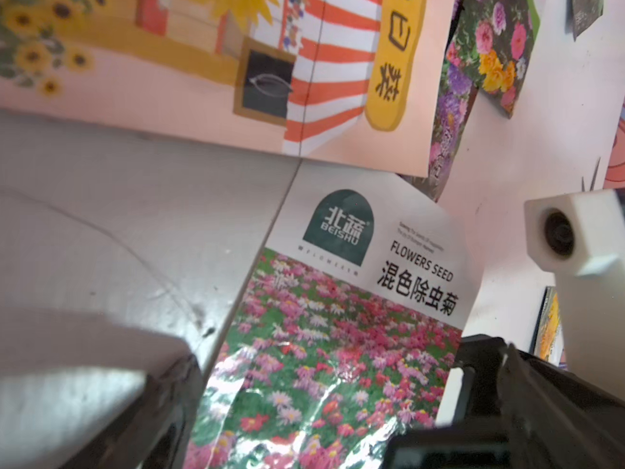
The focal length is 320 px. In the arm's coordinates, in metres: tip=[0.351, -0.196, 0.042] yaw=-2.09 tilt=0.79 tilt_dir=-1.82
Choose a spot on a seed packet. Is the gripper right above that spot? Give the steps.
Seed packet: pixel (334, 364)
Spot straight below the gripper: (285, 324)
Offset right in the picture: about 0.018 m
Offset up in the picture: about -0.024 m
Picture right, in the arm's axes = (cos(yaw), sin(yaw)) = (cos(-2.09), sin(-2.09)) = (-0.496, -0.868)
Picture up, in the arm's axes = (-sin(yaw), cos(yaw)) = (0.868, -0.496)
Move = offset right * picture right + offset up * picture up = 0.018 * (-0.496, -0.868) + (-0.024) * (0.868, -0.496) = (-0.030, -0.004) m
New position = tip + move = (0.351, -0.196) + (-0.030, -0.004) = (0.321, -0.200) m
Length of the move = sqrt((-0.030)^2 + (-0.004)^2) = 0.030 m
Lined up (within 0.02 m)? 0.030 >= 0.02, so no
